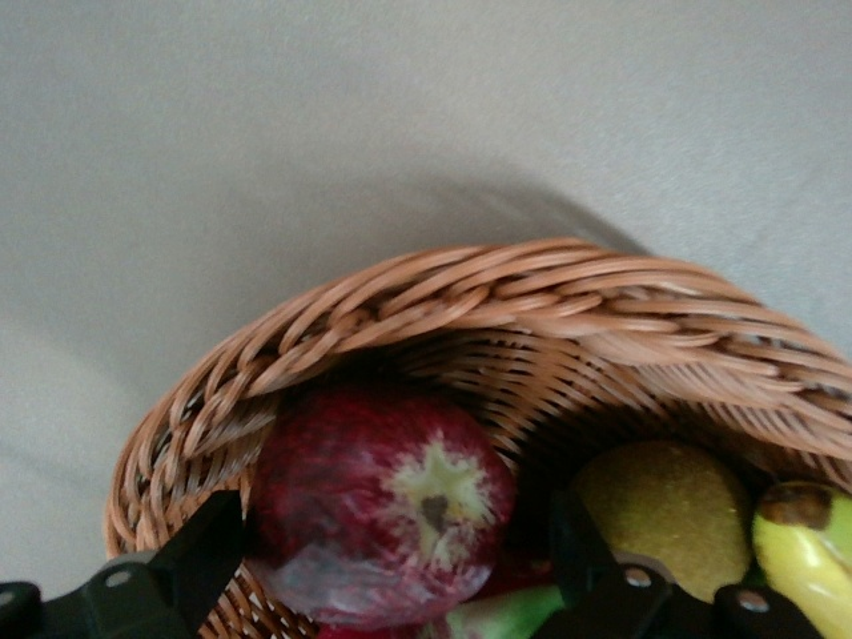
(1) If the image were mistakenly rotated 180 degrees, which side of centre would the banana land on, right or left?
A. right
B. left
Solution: B.
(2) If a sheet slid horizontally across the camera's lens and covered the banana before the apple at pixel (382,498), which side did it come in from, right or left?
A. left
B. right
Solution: B.
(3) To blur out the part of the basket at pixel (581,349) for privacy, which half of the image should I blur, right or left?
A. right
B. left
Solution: A.
